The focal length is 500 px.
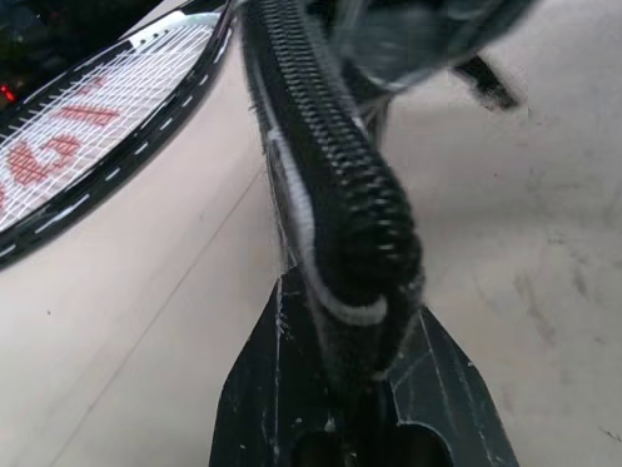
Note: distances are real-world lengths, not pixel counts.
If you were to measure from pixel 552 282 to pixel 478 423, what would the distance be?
122mm

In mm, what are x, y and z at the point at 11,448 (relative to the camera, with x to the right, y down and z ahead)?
(-132, 95, 206)

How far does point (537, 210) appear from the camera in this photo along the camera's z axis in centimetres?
18.9

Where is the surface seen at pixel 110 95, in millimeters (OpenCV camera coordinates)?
(-180, -124, 438)

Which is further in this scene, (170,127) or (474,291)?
(170,127)

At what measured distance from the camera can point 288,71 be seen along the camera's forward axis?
0.068 metres

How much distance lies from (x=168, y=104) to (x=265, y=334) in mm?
316

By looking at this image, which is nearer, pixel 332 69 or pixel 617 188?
pixel 332 69

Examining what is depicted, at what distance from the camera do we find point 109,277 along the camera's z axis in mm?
271

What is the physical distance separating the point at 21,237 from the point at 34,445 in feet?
0.520

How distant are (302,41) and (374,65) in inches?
0.61

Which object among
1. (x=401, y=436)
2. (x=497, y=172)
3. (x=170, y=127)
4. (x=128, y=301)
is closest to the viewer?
(x=401, y=436)

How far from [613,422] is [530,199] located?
0.089 meters

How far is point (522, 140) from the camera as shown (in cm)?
21.8

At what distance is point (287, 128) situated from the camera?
0.212 ft

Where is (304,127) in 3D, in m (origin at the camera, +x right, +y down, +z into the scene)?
(-0.001, -0.013, 0.063)

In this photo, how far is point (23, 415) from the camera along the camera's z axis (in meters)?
0.218

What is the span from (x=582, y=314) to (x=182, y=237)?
0.641 ft

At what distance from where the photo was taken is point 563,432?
0.134m

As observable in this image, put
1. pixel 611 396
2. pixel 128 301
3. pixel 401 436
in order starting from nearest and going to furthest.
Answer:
pixel 401 436, pixel 611 396, pixel 128 301

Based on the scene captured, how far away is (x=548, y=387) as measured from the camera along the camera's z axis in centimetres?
14.4

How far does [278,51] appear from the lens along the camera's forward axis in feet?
0.233

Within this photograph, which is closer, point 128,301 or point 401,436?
point 401,436
